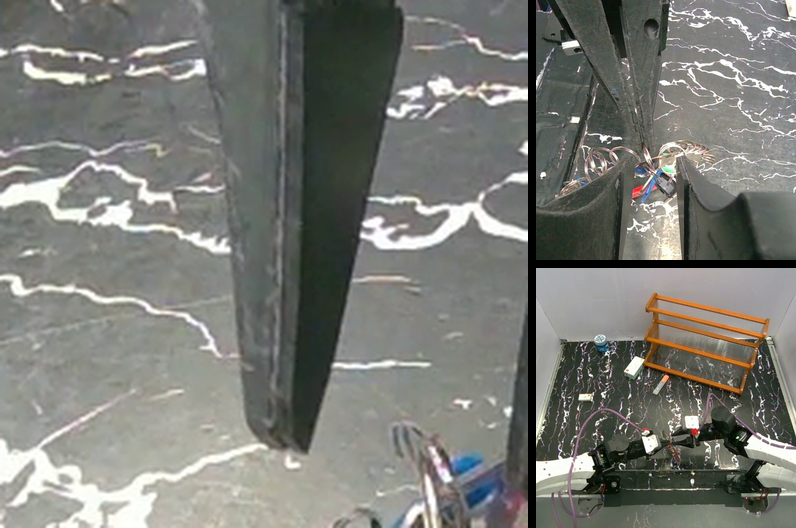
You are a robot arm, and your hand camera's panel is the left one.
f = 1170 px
Depth comparison of pixel (196, 415) and pixel (310, 258): the farther is pixel (196, 415).
In this image, the depth of pixel (426, 198) is roughly 34.2 cm.
Weighing pixel (142, 285) against pixel (342, 163) for camera distance, the nearer is pixel (342, 163).
The z-distance from the camera to pixel (115, 369) is 33.6 cm.
The z-distance from the camera to pixel (391, 223) is 34.0 cm.
